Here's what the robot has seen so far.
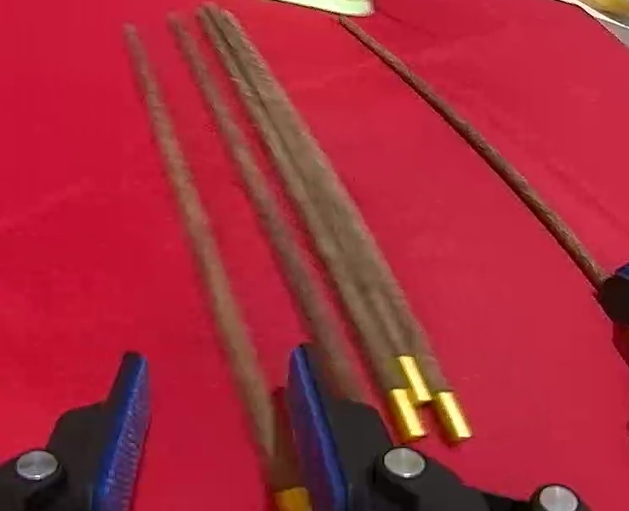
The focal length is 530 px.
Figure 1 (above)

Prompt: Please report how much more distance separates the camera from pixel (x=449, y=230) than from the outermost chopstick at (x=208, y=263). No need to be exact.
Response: Depth difference is 46 mm.

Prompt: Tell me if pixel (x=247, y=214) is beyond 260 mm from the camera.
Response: no

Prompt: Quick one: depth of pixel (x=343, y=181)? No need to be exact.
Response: Close to 208 mm.

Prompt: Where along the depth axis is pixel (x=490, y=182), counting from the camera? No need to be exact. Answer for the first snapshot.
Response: Roughly 235 mm.

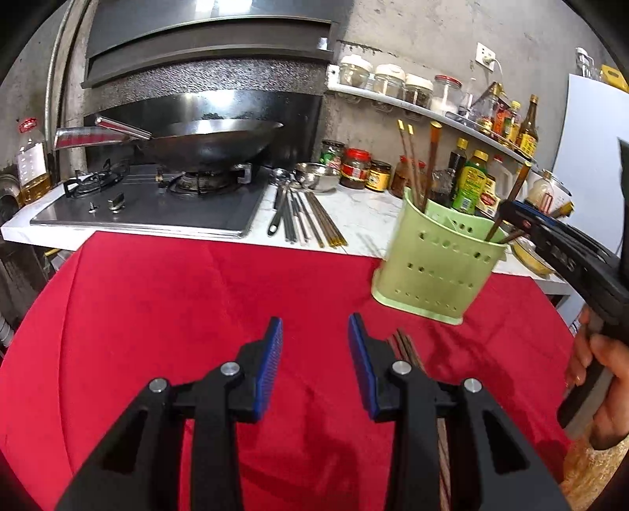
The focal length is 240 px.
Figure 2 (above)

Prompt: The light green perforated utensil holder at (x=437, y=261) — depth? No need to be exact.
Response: Its depth is about 250 mm.

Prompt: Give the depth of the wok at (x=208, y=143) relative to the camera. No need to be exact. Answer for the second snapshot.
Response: Approximately 354 mm.

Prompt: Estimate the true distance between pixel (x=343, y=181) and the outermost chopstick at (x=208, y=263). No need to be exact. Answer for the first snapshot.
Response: It's about 72 mm.

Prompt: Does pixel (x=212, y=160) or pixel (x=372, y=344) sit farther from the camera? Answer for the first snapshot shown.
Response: It's pixel (x=212, y=160).

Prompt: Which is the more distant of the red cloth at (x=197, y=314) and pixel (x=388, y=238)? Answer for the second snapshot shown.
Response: Farther: pixel (x=388, y=238)

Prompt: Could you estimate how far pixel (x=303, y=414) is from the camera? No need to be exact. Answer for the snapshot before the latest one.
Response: 104 mm or so.

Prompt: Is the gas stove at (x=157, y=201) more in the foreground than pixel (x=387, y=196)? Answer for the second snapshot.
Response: yes

